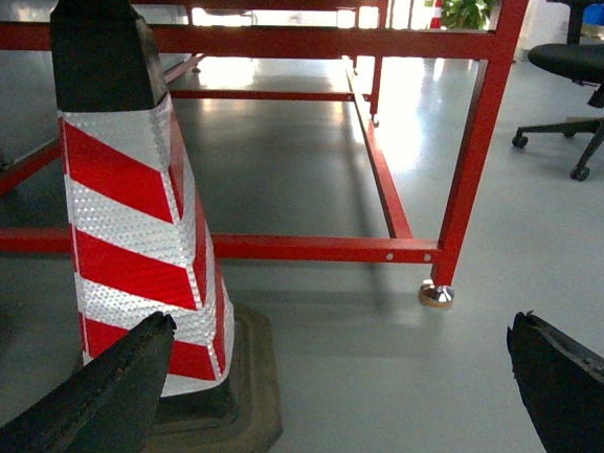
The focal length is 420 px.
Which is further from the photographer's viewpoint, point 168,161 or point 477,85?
point 477,85

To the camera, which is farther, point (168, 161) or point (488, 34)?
point (488, 34)

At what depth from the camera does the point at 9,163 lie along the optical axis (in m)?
1.430

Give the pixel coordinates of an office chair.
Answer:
[590, 66]

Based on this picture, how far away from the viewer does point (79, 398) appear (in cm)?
7.1

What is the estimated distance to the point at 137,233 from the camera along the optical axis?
503mm

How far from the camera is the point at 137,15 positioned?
417 mm

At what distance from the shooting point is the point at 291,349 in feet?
2.791

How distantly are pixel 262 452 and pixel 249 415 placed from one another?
2.32 inches

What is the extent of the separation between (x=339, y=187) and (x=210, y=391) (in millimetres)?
1018

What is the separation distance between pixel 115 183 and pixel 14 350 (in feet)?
1.896

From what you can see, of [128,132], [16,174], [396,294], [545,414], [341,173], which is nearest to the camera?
[545,414]

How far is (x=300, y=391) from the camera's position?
0.760 meters

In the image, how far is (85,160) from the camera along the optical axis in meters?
0.467

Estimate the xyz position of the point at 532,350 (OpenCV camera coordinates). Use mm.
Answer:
(49, 27, 89)

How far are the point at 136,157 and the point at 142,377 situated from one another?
42.6 cm

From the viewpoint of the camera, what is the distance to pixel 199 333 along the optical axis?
0.556 metres

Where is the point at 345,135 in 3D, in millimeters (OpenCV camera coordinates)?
(216, -448, 2065)
